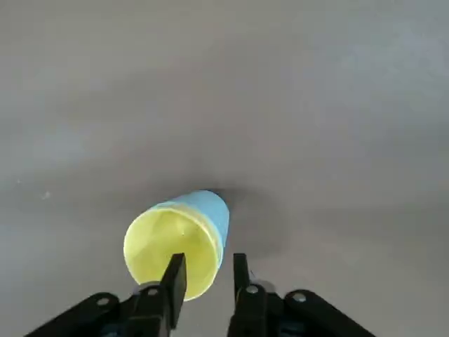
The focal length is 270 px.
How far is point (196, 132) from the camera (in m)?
0.29
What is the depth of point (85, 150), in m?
0.32
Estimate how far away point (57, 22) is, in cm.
30.7
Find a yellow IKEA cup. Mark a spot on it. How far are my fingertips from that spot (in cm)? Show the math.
Where the fingertips would meet: pixel (210, 265), depth ≈ 15.6 cm
Yellow IKEA cup: pixel (186, 234), depth ≈ 23.1 cm
Ahead = object depth - fingertip depth = 23.1 - 15.6 = 7.5 cm
Right of the fingertips ≈ -2.5 cm
Down from the fingertips ≈ 0.1 cm
Distance = √(ahead² + right² + down²) = √(7.5² + (-2.5)² + 0.1²) = 7.9 cm
